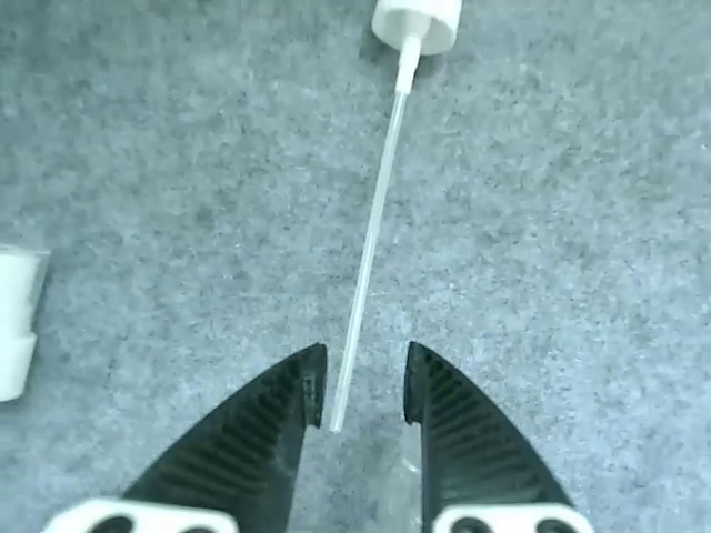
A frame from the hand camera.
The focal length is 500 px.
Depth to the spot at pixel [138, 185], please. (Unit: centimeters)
around 14.7 centimeters
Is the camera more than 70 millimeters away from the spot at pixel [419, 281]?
yes
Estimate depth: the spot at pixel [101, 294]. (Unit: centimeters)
around 14.9 centimeters
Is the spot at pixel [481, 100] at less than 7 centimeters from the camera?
no
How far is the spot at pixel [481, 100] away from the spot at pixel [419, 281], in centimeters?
around 5.7 centimeters
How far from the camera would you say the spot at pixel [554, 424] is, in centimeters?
around 15.8 centimeters
